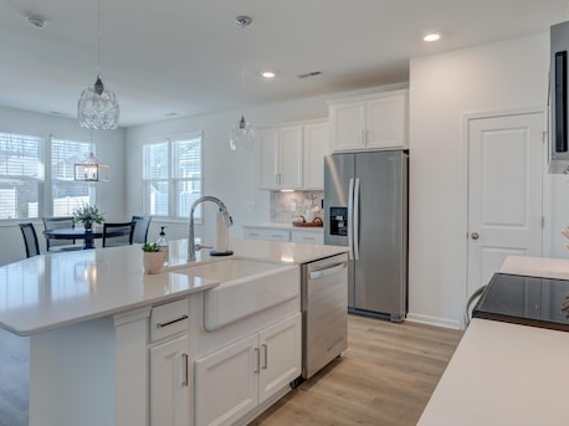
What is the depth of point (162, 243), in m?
2.00
